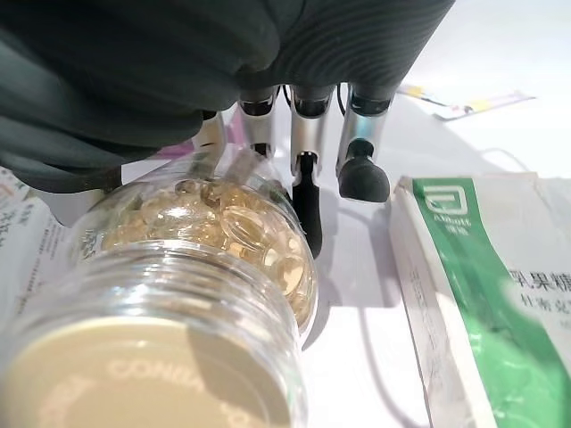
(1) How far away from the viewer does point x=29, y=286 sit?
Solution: Point x=29, y=286 sits 135 millimeters from the camera.
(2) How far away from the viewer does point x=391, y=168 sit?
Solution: Point x=391, y=168 sits 200 millimeters from the camera.
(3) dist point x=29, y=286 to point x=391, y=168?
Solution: From point x=29, y=286 to point x=391, y=168 it is 227 millimeters.
